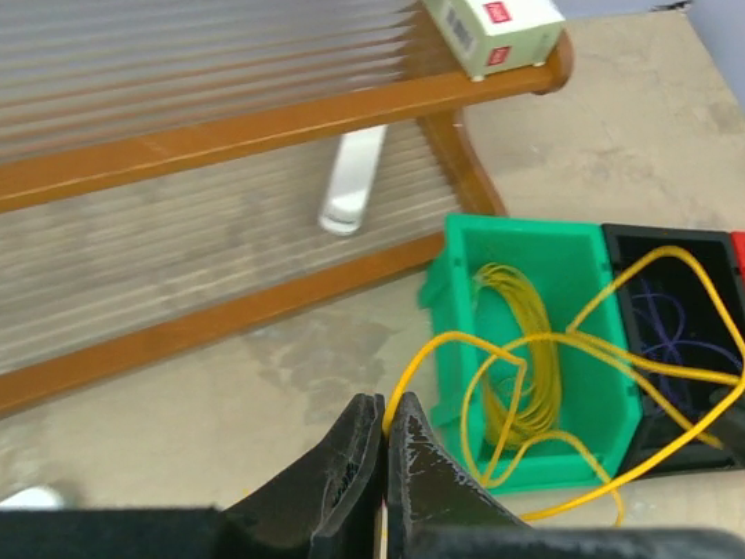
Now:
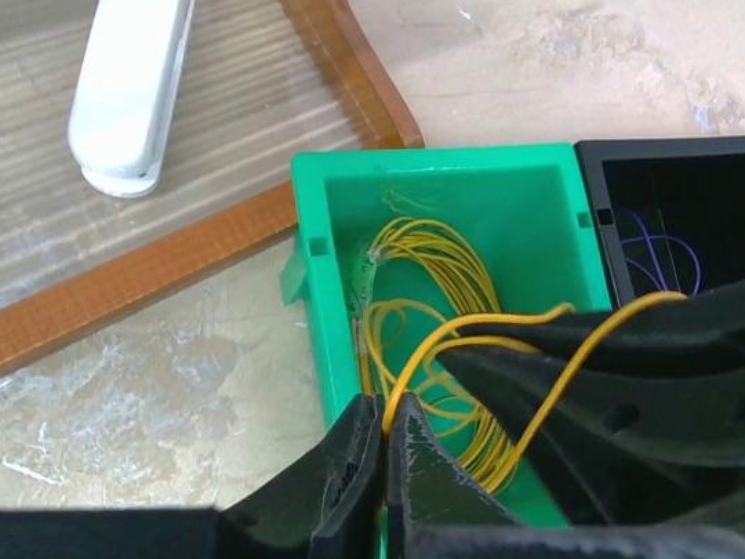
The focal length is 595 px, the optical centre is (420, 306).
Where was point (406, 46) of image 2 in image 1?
[498, 165]
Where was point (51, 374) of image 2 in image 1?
[284, 331]
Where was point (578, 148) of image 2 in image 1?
[603, 227]
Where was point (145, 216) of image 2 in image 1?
[343, 248]
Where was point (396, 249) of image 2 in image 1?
[490, 279]
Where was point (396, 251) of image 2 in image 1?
[489, 281]
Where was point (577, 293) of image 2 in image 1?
[599, 317]
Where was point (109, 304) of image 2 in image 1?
[329, 291]
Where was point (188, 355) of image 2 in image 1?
[359, 332]
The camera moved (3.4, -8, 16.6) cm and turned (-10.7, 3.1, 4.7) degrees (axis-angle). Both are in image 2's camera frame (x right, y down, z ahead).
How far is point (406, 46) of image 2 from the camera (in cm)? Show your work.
Same point in image 1: (498, 165)
Lens distortion: small
With the camera's turn undone = (498, 165) rotated by (10.7, -3.1, -4.7) degrees = (452, 37)
Shift in x = 452 - 406 = 46 px
Pixels from centre = 452 - 420 = 32 px
Depth = (focal length · move right - pixels from centre · move ahead) / shift = (595 · 3.4 - 32 · 16.6) / 46 = (2023 - 531.2) / 46 = 1491.8 / 46 = 32.4 cm
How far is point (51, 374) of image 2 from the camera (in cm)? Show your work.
Same point in image 1: (284, 331)
Lens distortion: small
With the camera's turn undone = (284, 331) rotated by (10.7, -3.1, -4.7) degrees = (246, 232)
Shift in x = 246 - 51 = 195 px
Pixels from centre = 246 - 420 = -174 px
Depth = (focal length · move right - pixels from centre · move ahead) / shift = (595 · 3.4 - (-174) · 16.6) / 195 = (2023 - (-2888.4)) / 195 = 4911.4 / 195 = 25.2 cm
